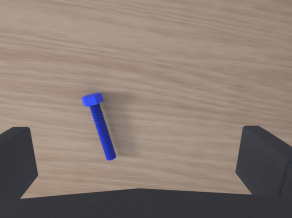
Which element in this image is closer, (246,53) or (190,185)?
(246,53)

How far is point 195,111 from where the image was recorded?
229 millimetres

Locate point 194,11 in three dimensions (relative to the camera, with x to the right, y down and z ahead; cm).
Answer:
(4.9, -9.9, 20.0)

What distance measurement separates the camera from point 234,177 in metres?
0.26

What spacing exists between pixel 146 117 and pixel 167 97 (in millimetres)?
33

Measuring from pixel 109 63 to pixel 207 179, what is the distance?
0.19 m

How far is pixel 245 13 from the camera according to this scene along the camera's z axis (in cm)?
20.4

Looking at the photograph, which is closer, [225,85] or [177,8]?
[177,8]

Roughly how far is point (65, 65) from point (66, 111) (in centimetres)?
5.0

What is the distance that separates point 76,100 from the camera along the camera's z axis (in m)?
0.22

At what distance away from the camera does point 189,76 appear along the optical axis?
21.8cm

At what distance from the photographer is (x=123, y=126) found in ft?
0.75

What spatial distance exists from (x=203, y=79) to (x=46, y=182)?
0.22 metres

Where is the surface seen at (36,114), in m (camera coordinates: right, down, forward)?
(-0.121, 0.007, 0.219)

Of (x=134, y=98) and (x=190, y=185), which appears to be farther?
(x=190, y=185)

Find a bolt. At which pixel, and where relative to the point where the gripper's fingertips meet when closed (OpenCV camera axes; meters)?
(99, 123), offset (-0.045, -0.005, 0.117)

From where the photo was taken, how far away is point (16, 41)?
19.8 cm

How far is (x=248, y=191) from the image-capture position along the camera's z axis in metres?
0.26
